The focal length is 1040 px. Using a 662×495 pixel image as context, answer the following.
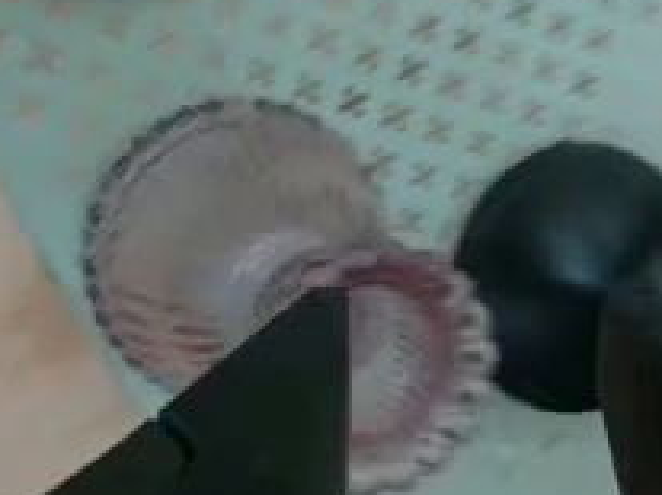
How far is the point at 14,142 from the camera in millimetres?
219

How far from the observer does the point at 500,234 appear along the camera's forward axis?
0.246 meters

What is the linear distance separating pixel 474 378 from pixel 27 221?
0.360 feet

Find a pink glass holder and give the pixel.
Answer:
(283,289)

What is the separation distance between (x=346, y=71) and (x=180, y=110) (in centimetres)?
3.9

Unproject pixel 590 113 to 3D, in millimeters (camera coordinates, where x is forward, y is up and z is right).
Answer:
(256, 34, 65)

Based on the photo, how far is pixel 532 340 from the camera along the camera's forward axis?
0.820 ft

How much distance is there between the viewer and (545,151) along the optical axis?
0.252 m

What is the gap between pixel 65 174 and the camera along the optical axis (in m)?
0.224

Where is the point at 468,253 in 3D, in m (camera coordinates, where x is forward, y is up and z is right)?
(0.249, -0.001, 0.033)

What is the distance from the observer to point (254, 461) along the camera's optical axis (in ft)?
0.231

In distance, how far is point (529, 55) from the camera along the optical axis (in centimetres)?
24.8

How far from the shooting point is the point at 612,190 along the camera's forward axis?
0.814ft

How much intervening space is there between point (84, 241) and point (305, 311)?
138 millimetres

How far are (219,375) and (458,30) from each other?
0.173m
